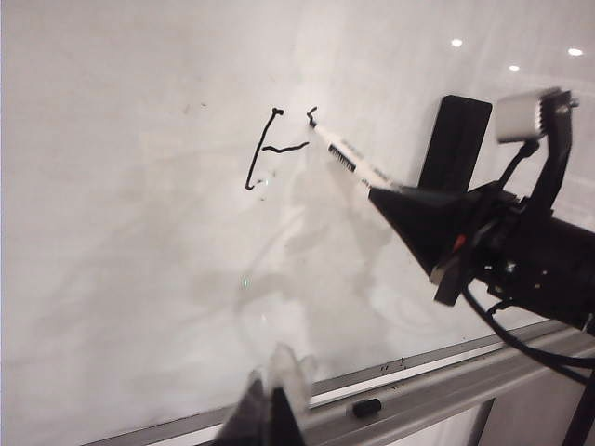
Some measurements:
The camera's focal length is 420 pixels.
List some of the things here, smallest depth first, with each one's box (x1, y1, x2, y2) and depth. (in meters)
whiteboard: [2, 0, 595, 446]; 0.307 m
black whiteboard eraser: [352, 399, 382, 418]; 0.492 m

